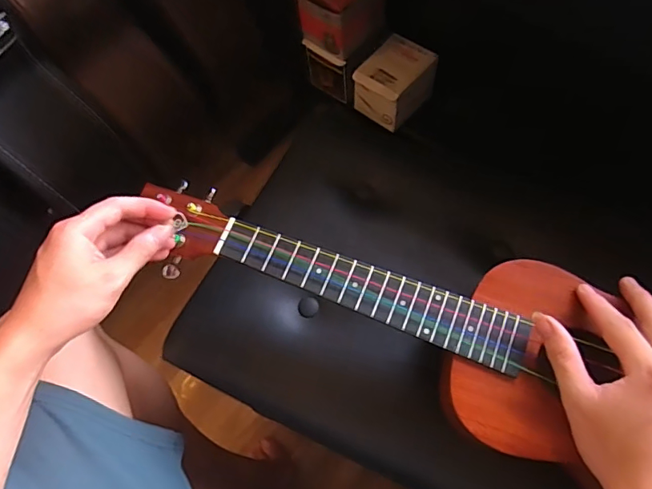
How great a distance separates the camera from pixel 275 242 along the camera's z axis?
1.341ft

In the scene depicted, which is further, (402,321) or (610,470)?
(402,321)

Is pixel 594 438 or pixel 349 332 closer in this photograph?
pixel 594 438

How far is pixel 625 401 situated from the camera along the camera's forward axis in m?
0.303

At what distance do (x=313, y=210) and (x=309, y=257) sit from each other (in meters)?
0.138

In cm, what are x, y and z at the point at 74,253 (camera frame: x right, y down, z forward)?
(-17.9, 0.7, 34.0)

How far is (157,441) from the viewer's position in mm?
474

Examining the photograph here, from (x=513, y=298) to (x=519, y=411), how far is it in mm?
85

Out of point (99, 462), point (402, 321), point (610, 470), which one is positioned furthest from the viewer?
point (99, 462)

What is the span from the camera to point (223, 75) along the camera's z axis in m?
1.061

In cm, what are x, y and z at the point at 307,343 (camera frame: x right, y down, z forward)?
(-1.7, 9.6, 46.2)

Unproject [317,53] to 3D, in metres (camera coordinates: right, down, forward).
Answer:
(-0.019, -0.433, 1.082)

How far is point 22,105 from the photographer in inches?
30.20

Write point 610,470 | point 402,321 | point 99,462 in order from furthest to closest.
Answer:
point 99,462
point 402,321
point 610,470

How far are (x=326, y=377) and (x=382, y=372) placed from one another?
5.3 centimetres

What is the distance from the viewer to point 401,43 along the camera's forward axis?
1.082 m

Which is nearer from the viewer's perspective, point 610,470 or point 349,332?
point 610,470

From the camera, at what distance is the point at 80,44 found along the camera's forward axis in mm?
832

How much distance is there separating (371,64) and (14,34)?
0.672 meters

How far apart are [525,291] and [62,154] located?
78.8 cm

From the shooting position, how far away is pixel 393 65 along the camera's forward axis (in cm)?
105.5

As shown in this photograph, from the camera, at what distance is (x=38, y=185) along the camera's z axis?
2.632ft
